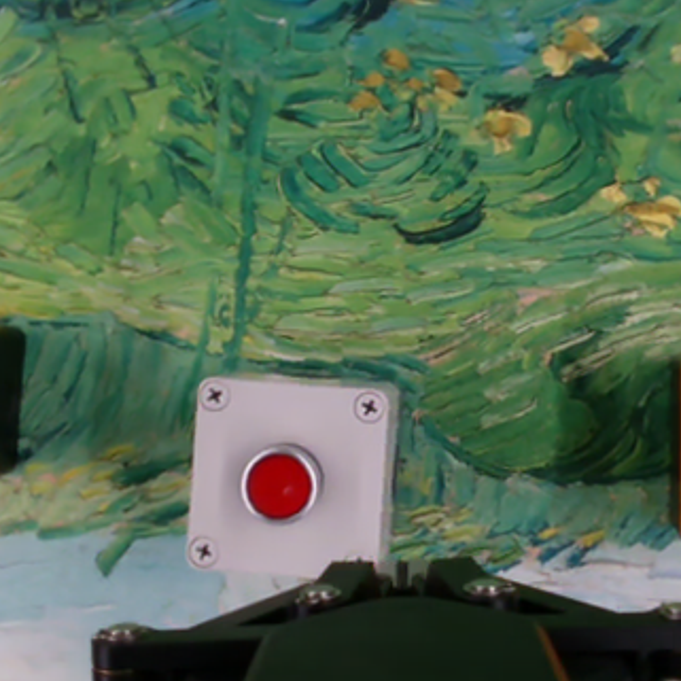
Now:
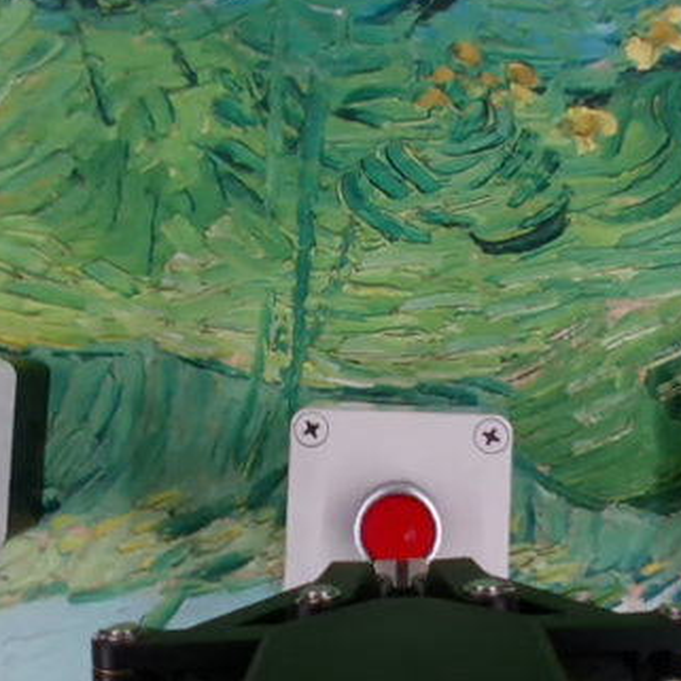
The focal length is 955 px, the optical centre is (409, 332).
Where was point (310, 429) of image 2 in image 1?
[214, 396]
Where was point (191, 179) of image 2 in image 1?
[149, 171]
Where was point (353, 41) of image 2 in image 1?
[293, 48]
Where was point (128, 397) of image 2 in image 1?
[91, 362]
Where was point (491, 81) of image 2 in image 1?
[417, 86]
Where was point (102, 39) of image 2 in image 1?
[75, 46]
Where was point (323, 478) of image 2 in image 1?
[222, 438]
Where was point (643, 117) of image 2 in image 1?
[556, 120]
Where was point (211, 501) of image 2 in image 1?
[159, 456]
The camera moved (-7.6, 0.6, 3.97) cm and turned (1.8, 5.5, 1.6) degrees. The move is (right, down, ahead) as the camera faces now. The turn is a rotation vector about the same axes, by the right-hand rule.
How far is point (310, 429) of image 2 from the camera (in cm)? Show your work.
In image 1: (214, 396)
Lens distortion: small
Without the rotation = (214, 396) rotated by (-1.8, -5.5, -1.6) degrees = (118, 435)
Disparity in x = 118 - 310 = -192 px
Pixels from centre = 118 - 409 = -291 px
Depth = (focal length * move right - pixels from centre * move ahead) / disparity = (955 * (-7.6) - (-291) * 3.97) / (-192) = (-7258 - (-1155.27)) / (-192) = -6102.73 / (-192) = 31.8 cm
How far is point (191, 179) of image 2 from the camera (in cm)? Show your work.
In image 1: (149, 171)
Lens distortion: small
Without the rotation = (149, 171) rotated by (-1.8, -5.5, -1.6) degrees = (45, 206)
Disparity in x = 45 - 191 = -146 px
Pixels from centre = 45 - 409 = -364 px
Depth = (focal length * move right - pixels from centre * move ahead) / disparity = (955 * (-7.6) - (-364) * 3.97) / (-146) = (-7258 - (-1445.08)) / (-146) = -5812.92 / (-146) = 39.8 cm
